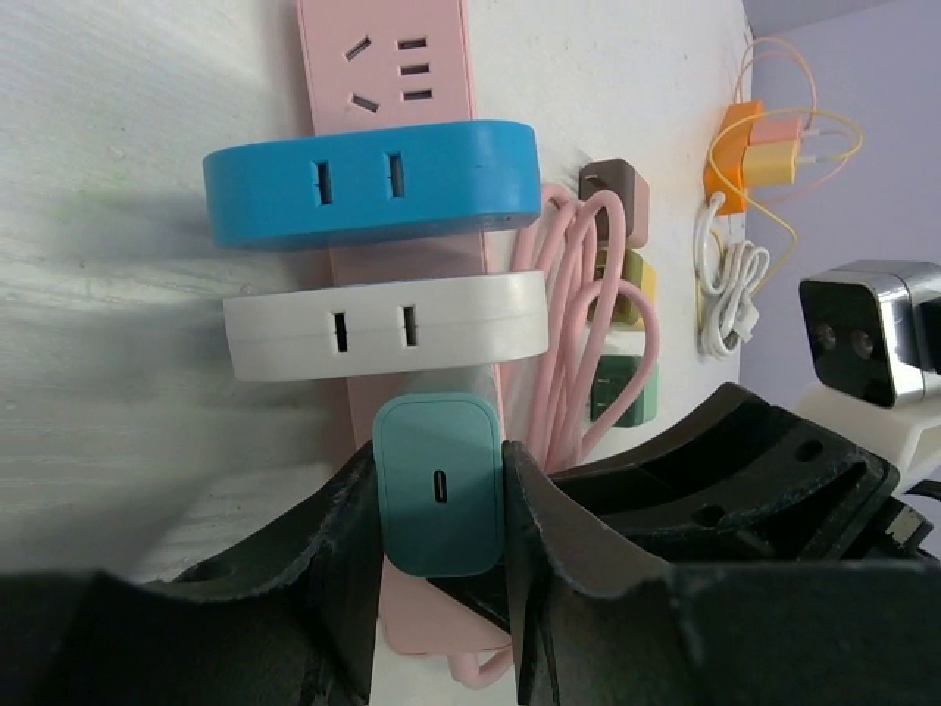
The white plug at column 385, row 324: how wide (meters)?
0.017 meters.
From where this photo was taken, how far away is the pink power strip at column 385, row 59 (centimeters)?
14.6 centimeters.
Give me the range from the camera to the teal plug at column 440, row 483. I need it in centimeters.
12.6 centimeters.
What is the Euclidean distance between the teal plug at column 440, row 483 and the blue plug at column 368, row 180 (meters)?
0.065 meters.
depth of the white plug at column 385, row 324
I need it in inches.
4.3 inches.
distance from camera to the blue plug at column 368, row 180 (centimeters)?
10.2 centimeters.
